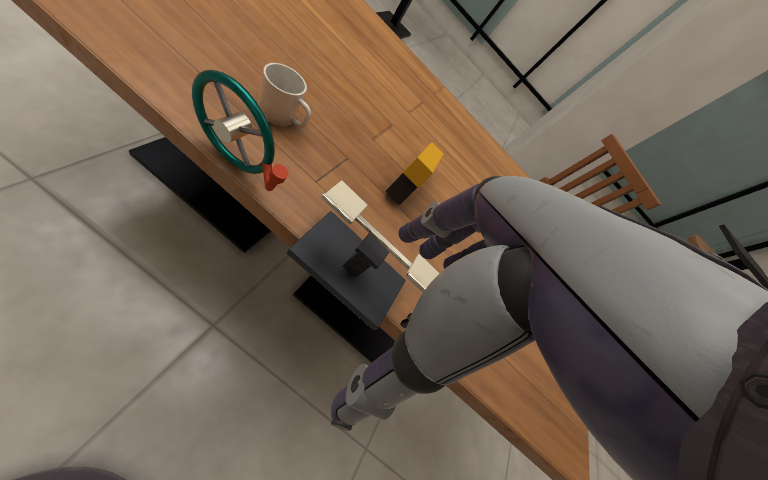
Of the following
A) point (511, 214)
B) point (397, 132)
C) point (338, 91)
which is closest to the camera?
point (511, 214)

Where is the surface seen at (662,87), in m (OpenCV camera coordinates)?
(1.968, -1.077, 1.947)

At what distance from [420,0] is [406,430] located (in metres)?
5.110

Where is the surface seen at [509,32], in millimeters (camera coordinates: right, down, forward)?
(1698, -2807, 3729)

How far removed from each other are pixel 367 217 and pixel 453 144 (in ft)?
1.860

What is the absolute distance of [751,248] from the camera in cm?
385.4

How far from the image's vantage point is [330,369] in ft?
3.989

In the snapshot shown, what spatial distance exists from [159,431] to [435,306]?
121.4cm

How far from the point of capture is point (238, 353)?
1.065 m

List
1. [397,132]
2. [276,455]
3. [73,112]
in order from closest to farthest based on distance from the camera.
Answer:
[397,132]
[276,455]
[73,112]

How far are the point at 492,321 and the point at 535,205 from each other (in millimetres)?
39

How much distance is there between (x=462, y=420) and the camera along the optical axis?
1.452m

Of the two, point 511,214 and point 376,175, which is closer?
point 511,214

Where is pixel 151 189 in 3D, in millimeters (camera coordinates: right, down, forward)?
(-970, -211, 1149)

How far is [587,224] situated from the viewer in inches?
2.68

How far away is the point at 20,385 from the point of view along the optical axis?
0.769 meters

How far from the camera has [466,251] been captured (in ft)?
0.690

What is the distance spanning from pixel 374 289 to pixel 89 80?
1635 mm

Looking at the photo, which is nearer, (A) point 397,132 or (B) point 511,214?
(B) point 511,214

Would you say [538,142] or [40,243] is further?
[538,142]

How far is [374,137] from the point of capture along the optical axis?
79.0cm

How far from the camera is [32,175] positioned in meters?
0.972

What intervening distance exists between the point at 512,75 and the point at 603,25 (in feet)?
3.447
